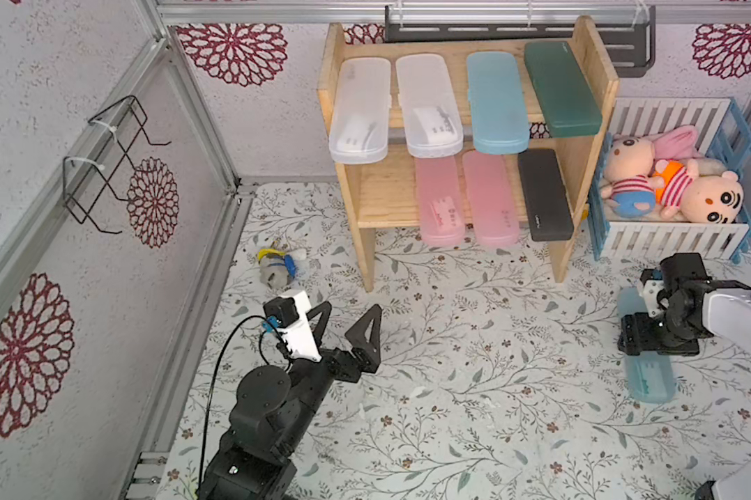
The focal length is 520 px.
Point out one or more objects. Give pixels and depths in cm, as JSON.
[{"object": "black pencil case", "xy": [547, 202], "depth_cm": 89.6}, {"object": "small toy figure", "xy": [277, 269], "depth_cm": 101.8}]
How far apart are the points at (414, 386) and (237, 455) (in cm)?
37.3
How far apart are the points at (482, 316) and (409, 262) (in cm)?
19.7
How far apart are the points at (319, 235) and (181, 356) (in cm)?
35.2
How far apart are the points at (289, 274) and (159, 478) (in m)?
0.396
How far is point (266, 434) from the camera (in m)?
0.556
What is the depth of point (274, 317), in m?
0.619
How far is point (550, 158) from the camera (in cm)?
95.1
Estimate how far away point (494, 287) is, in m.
1.049
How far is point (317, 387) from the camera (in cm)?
64.8
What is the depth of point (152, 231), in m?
0.976
